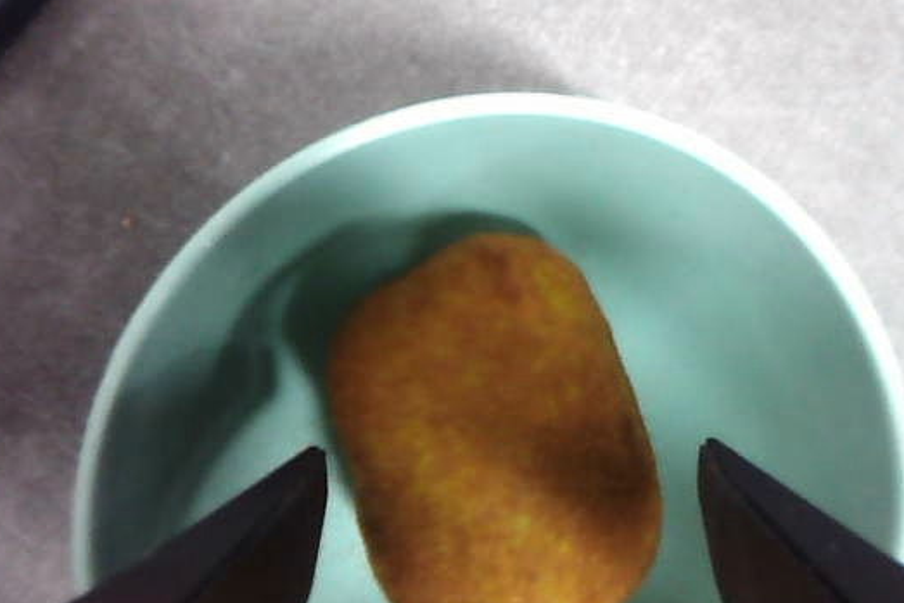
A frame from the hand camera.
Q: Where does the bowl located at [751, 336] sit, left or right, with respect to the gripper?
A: right
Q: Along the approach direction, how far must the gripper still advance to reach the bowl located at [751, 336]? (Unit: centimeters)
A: 2.5
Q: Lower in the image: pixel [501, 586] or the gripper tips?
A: pixel [501, 586]
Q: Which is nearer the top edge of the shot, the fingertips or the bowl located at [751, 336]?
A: the bowl located at [751, 336]
